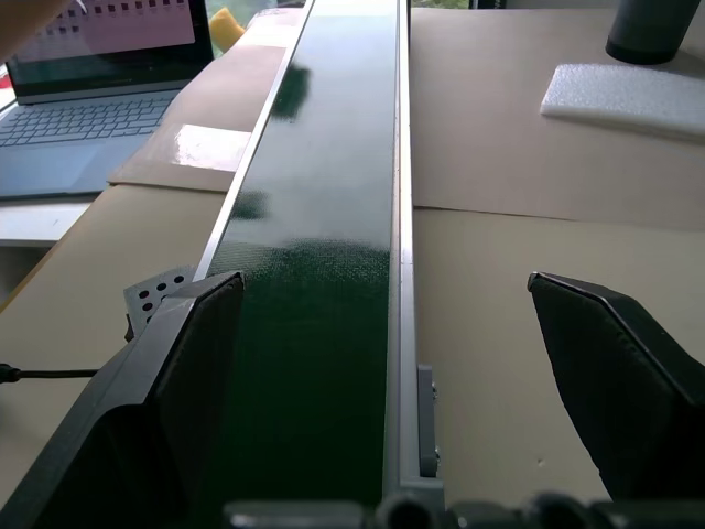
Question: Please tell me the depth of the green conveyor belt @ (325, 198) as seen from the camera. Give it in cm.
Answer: The camera is 22.1 centimeters from the green conveyor belt @ (325, 198).

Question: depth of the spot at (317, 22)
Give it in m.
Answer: 0.369 meters or so.

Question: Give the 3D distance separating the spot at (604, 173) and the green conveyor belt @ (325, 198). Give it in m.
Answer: About 0.223 meters.

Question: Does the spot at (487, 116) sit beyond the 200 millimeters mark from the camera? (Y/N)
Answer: Y.

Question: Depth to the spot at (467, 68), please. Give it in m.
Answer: Maybe 0.436 meters.

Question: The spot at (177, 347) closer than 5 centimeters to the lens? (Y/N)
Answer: N.

